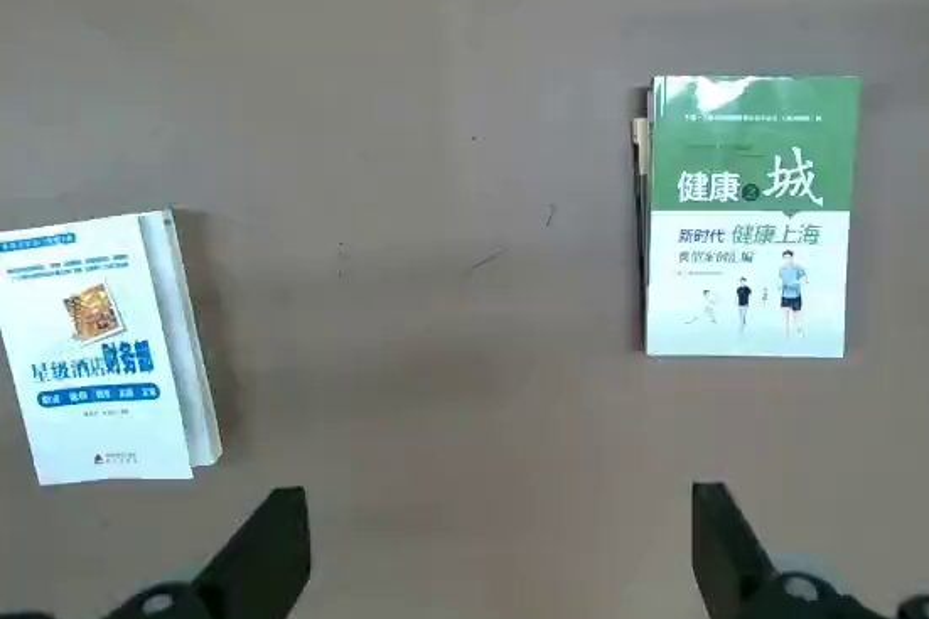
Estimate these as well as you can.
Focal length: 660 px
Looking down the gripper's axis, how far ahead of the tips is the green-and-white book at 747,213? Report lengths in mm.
406 millimetres
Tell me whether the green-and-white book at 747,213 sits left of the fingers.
No
